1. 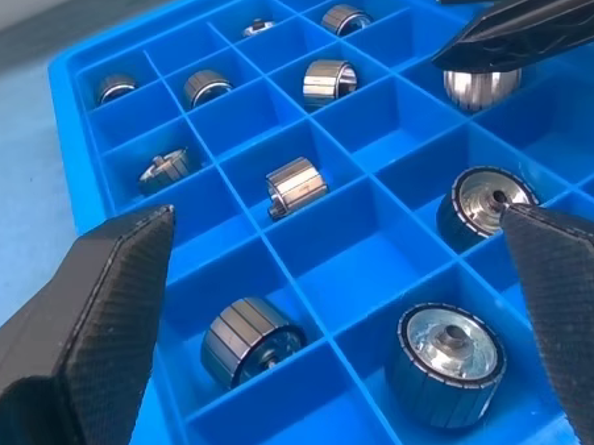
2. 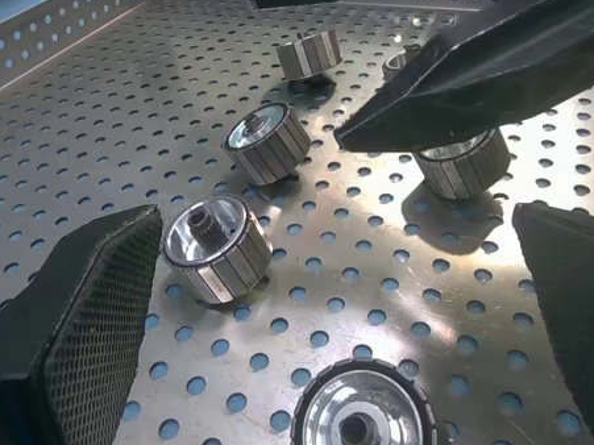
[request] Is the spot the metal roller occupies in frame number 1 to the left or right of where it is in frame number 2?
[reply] Right.
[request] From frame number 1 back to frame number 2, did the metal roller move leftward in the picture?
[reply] Yes.
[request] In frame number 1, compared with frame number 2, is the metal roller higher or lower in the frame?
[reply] Lower.
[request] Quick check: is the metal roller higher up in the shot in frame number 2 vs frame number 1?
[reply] Yes.
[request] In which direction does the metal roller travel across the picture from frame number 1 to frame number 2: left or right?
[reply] Left.
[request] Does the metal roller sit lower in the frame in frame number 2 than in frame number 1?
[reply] No.
